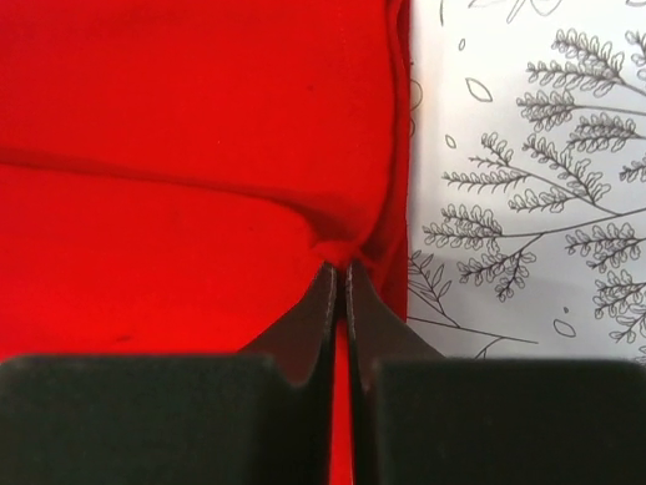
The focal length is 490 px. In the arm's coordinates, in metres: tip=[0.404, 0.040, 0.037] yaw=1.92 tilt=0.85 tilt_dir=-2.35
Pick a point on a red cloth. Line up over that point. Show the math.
Red cloth: at (178, 131)
Spot straight below the gripper: (367, 259)
Offset right in the picture: about -0.081 m
Offset up in the picture: about 0.043 m
Picture right, in the arm's axes = (cos(yaw), sin(yaw)) = (cos(1.92), sin(1.92)) = (-0.342, 0.940)
Picture up, in the arm's axes = (-sin(yaw), cos(yaw)) = (-0.940, -0.342)
Move = offset right * picture right + offset up * picture up = -0.081 * (-0.342, 0.940) + 0.043 * (-0.940, -0.342) = (-0.013, -0.091) m
New position = tip + move = (0.404, 0.040) + (-0.013, -0.091) = (0.391, -0.051) m
Distance to move = sqrt((-0.013)^2 + (-0.091)^2) = 0.092 m
Lined up already (within 0.02 m)? 0.092 >= 0.02, so no
